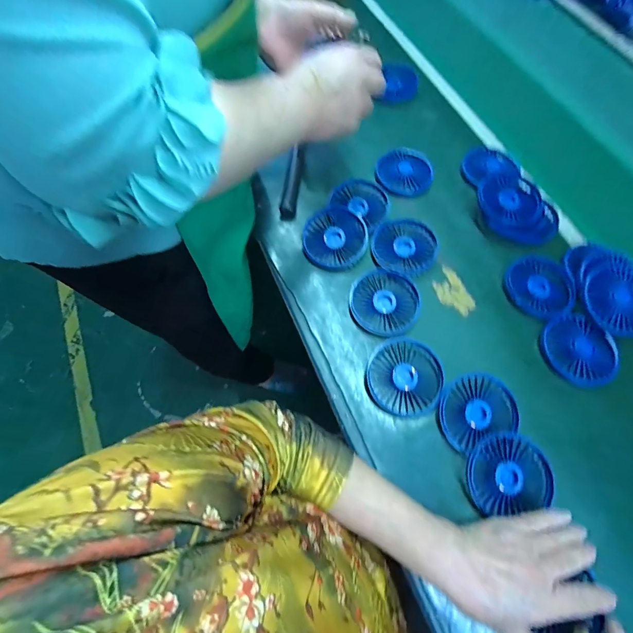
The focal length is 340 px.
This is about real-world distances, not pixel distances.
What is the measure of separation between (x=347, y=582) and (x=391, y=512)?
0.068m

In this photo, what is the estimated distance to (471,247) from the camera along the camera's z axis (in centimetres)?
46.9

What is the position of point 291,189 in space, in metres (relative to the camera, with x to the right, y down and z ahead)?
(-0.037, -0.187, 0.494)

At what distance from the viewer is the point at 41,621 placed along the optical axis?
0.402 feet

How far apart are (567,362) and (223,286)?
1.517 feet

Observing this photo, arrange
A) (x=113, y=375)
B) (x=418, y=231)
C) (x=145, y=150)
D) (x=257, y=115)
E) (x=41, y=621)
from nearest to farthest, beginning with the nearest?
(x=41, y=621) < (x=145, y=150) < (x=257, y=115) < (x=418, y=231) < (x=113, y=375)

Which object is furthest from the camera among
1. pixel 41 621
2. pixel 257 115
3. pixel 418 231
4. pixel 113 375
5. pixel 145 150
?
pixel 113 375

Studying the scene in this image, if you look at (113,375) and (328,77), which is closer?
(328,77)

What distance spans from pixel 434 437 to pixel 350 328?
0.157 m

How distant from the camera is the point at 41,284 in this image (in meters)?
1.154

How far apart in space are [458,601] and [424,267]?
13.51 inches

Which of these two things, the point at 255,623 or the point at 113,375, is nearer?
the point at 255,623

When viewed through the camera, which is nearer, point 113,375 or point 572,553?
point 572,553

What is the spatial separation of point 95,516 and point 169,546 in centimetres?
3.8

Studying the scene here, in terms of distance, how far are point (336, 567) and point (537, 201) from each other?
496 millimetres

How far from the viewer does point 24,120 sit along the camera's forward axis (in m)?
0.176

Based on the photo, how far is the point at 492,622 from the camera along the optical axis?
0.261 meters

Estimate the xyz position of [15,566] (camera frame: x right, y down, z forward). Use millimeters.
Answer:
(-110, 92, 123)

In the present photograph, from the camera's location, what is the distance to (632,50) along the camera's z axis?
0.643 m

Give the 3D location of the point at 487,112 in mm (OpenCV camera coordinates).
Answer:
(356, -426, 702)

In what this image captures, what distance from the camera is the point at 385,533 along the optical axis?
29.0cm

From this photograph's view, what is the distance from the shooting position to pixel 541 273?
0.447 m

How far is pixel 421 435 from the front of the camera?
0.378 m
